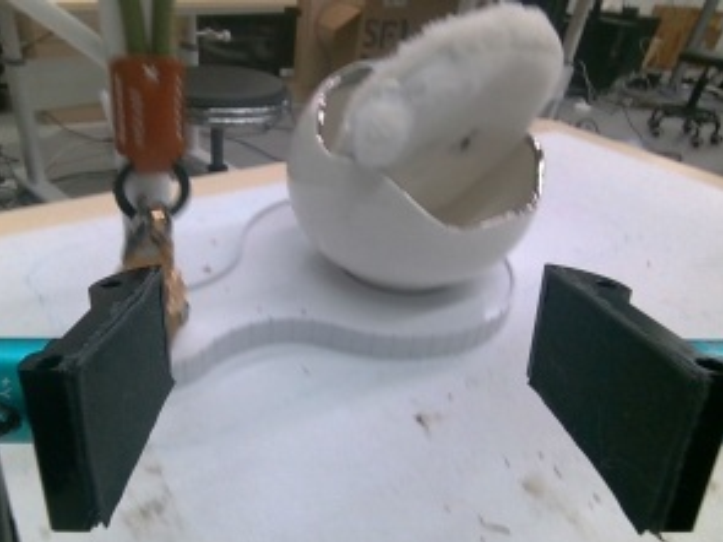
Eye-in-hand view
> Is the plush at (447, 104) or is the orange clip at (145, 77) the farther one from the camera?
the plush
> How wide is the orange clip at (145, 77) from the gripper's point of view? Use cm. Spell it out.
two centimetres
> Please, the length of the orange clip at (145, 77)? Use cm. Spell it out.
four centimetres
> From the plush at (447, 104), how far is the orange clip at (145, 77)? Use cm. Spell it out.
twelve centimetres
